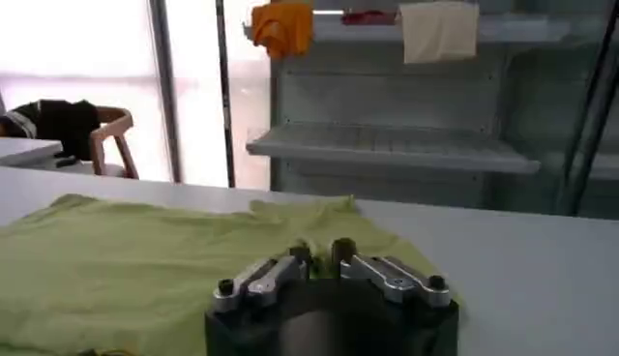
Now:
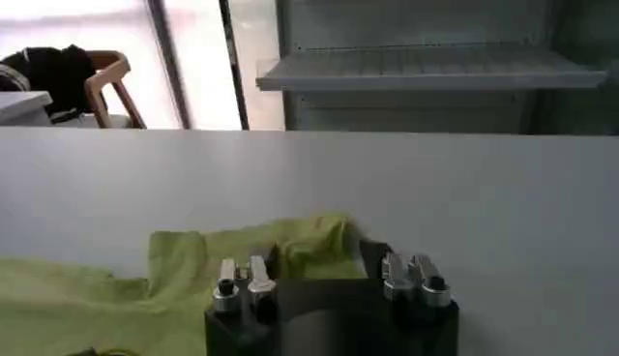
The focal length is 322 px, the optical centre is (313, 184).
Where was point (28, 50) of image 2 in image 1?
[42, 102]
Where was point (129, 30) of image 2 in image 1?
[137, 91]
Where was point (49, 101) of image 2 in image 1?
[60, 149]
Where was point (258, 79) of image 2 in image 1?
[248, 145]
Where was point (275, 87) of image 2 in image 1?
[263, 153]
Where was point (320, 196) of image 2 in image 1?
[283, 242]
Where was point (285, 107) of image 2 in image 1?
[272, 170]
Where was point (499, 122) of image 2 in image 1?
[463, 197]
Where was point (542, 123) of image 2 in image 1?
[498, 200]
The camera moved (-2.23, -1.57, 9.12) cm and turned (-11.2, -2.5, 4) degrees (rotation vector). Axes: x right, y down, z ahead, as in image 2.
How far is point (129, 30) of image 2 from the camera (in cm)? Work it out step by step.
In image 1: (137, 91)
Lens distortion: small
Without the rotation = (137, 91) rotated by (11.2, 2.5, -4) degrees = (134, 34)
Disparity in x = 134 − 129 = 5 px, too small to triangulate
Depth by eye ≈ 162.9 cm
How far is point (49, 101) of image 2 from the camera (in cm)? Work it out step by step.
In image 1: (60, 149)
Lens distortion: small
Without the rotation = (60, 149) rotated by (11.2, 2.5, -4) degrees = (70, 103)
Disparity in x = 70 − 49 = 21 px
Pixels from centre = 70 − 313 = -243 px
Depth = (focal length × move right − pixels from centre × move ahead) / disparity = (322 × (-2.23) − (-243) × 9.12) / 21 = (-718.06 − (-2216.16)) / 21 = 1498.1 / 21 = 71.3 cm
